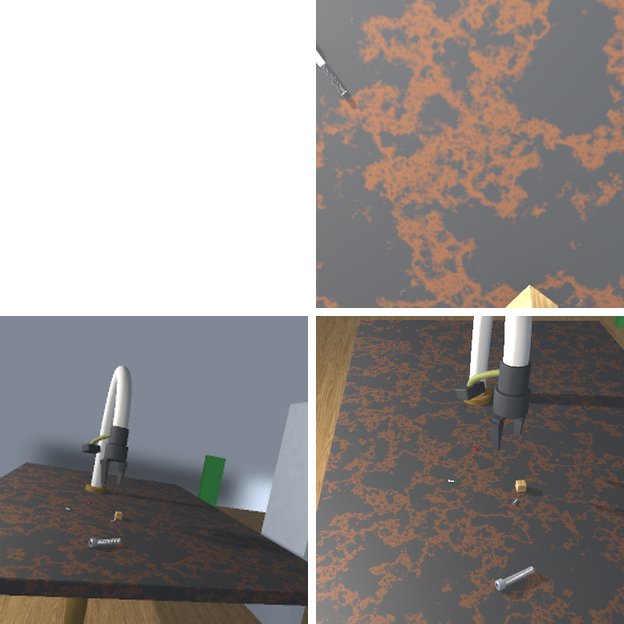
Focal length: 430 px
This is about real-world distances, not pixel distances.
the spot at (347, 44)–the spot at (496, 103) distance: 66 millimeters
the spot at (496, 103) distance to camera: 183 millimeters
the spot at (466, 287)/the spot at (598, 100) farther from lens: The spot at (466, 287)
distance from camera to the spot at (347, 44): 180 millimeters
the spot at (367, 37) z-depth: 178 millimeters
